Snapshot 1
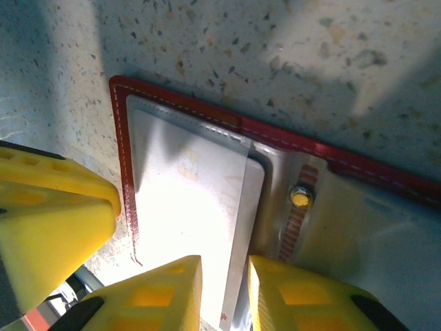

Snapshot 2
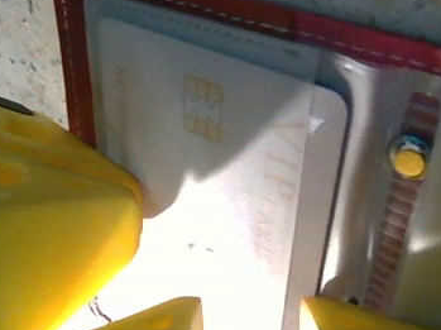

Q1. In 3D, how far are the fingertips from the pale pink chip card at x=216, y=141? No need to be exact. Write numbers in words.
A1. Three centimetres.

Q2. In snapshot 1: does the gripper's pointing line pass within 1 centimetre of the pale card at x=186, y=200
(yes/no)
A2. No.

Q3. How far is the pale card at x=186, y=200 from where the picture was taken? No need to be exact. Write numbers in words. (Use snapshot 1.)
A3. Ten centimetres.

